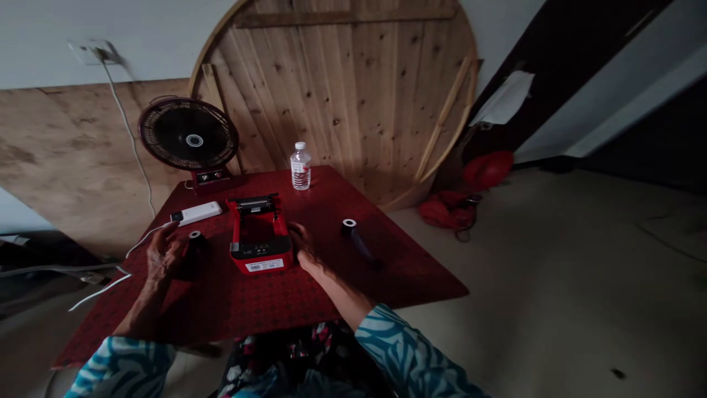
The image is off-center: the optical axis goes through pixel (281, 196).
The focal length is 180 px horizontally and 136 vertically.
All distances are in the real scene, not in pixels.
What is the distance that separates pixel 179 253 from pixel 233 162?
697 mm

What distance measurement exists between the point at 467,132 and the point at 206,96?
186.1 cm

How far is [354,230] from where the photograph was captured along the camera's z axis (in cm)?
43.5

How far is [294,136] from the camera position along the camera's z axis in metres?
0.900

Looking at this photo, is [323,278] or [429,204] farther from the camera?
[429,204]

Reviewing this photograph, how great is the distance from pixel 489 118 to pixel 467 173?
0.664 m

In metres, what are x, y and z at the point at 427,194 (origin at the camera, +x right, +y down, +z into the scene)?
(1.242, -0.028, 1.505)

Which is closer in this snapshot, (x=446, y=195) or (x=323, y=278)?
(x=323, y=278)

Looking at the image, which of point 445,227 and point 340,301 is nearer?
point 340,301

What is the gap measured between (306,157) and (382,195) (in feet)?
3.362

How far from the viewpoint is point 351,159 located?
3.453 ft

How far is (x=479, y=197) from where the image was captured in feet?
4.305

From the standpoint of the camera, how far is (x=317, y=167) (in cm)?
83.9

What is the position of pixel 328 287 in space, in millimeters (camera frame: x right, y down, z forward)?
(86, 218, 322)

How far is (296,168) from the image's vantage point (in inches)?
23.79

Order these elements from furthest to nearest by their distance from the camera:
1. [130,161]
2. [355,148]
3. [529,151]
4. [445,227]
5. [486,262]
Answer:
[529,151] > [445,227] > [486,262] > [355,148] > [130,161]

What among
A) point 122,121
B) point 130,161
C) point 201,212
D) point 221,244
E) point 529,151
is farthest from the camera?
point 529,151

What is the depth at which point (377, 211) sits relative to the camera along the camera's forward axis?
545 mm

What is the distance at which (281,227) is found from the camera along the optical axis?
0.408m

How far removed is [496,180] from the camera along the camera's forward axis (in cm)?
184.1

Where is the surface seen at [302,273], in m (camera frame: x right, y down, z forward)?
(0.047, 0.217, 0.383)

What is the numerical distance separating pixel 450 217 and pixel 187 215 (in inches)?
66.85

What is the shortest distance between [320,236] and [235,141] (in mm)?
560
